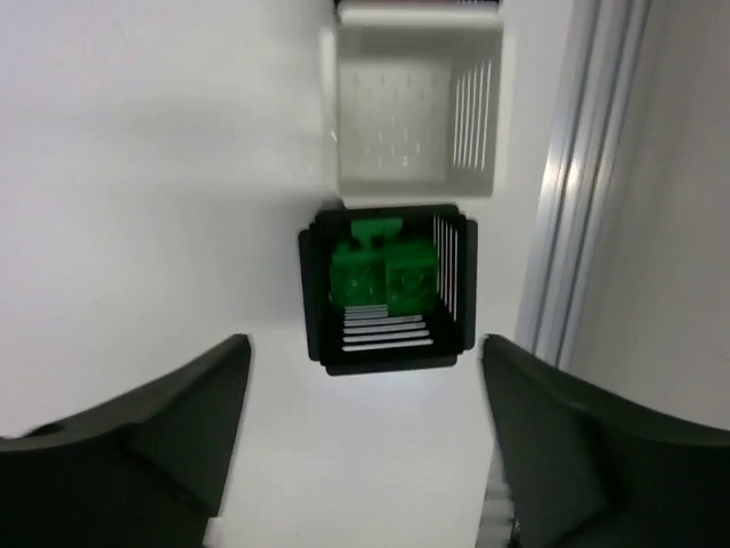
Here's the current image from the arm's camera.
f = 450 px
Judging by the image, which way, down or up, should the white bin seen at (416, 114) go to reach the black bin seen at (445, 330)?
a: down b: up
a
From what you can see, is the black bin seen at (445, 330) too wide to fit between fingers opened to 0.039 metres?
a: No b: Yes
b
